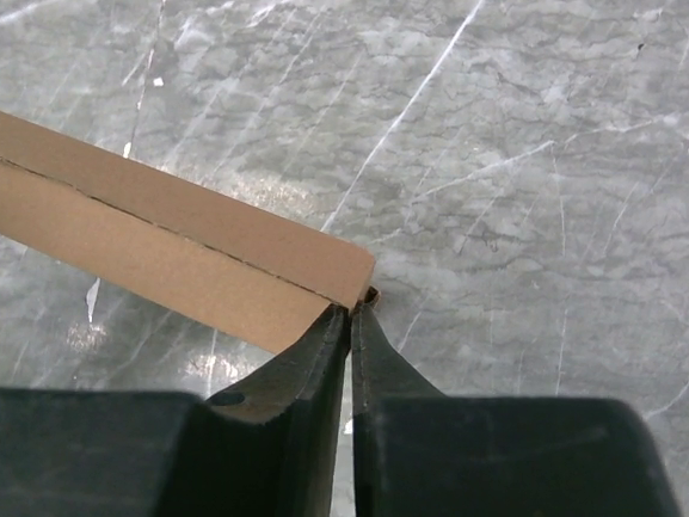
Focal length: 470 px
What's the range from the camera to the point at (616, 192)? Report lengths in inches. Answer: It's about 10.7 inches away.
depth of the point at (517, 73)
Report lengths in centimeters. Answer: 28.0 centimeters from the camera.
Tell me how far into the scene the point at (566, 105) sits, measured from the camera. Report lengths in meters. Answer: 0.277 meters.
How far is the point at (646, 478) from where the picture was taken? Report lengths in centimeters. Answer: Looks like 3.0 centimeters.
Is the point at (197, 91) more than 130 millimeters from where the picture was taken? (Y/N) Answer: Y
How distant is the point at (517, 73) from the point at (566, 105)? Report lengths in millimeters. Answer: 35 millimeters
